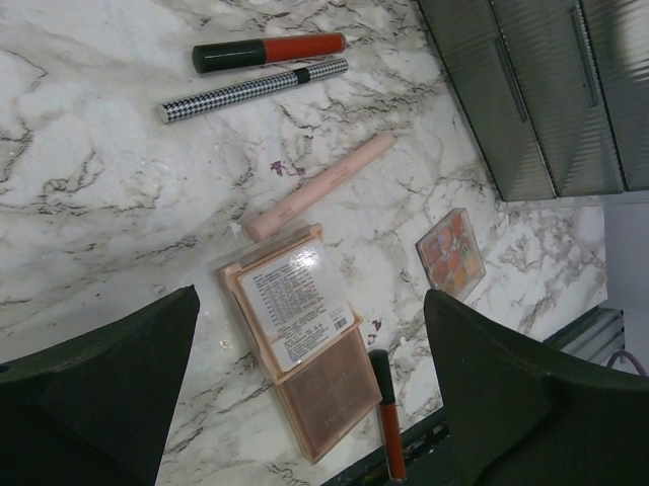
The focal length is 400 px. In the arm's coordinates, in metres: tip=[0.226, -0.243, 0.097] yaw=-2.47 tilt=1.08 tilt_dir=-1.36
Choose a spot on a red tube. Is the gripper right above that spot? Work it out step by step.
Red tube: at (318, 45)
Spot straight below the gripper: (215, 287)
Error right in the image ≈ 0.057 m
Error up in the image ≈ 0.147 m
Image right, in the arm's axes = (cos(yaw), sin(yaw)) = (cos(-2.47), sin(-2.47)) = (-0.783, -0.622)
Image up, in the arm's axes = (-sin(yaw), cos(yaw)) = (0.622, -0.783)
Move = error right · image right + error up · image up = 0.057 · (-0.783, -0.622) + 0.147 · (0.622, -0.783) = (0.047, -0.151) m
Goal = tip + move = (0.226, -0.243) + (0.047, -0.151) = (0.273, -0.394) m
Length of the move = √(0.047² + (-0.151)²) = 0.158 m
Lined up (within 0.02 m)? 0.158 ≥ 0.02, so no
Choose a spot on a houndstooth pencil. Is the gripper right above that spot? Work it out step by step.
Houndstooth pencil: at (174, 110)
Spot straight below the gripper: (215, 287)
Error right in the image ≈ -0.027 m
Error up in the image ≈ 0.088 m
Image right, in the arm's axes = (cos(yaw), sin(yaw)) = (cos(-2.47), sin(-2.47)) = (-0.783, -0.622)
Image up, in the arm's axes = (-sin(yaw), cos(yaw)) = (0.622, -0.783)
Move = error right · image right + error up · image up = -0.027 · (-0.783, -0.622) + 0.088 · (0.622, -0.783) = (0.076, -0.052) m
Goal = tip + move = (0.226, -0.243) + (0.076, -0.052) = (0.302, -0.295) m
Length of the move = √(0.076² + (-0.052)²) = 0.092 m
Lined up (within 0.02 m)? 0.092 ≥ 0.02, so no
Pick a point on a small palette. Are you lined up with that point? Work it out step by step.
Small palette: at (449, 253)
Spot straight below the gripper: (215, 287)
Error right in the image ≈ 0.203 m
Error up in the image ≈ 0.021 m
Image right, in the arm's axes = (cos(yaw), sin(yaw)) = (cos(-2.47), sin(-2.47)) = (-0.783, -0.622)
Image up, in the arm's axes = (-sin(yaw), cos(yaw)) = (0.622, -0.783)
Move = error right · image right + error up · image up = 0.203 · (-0.783, -0.622) + 0.021 · (0.622, -0.783) = (-0.146, -0.143) m
Goal = tip + move = (0.226, -0.243) + (-0.146, -0.143) = (0.080, -0.386) m
Length of the move = √((-0.146)² + (-0.143)²) = 0.204 m
Lined up (within 0.02 m)? 0.204 ≥ 0.02, so no
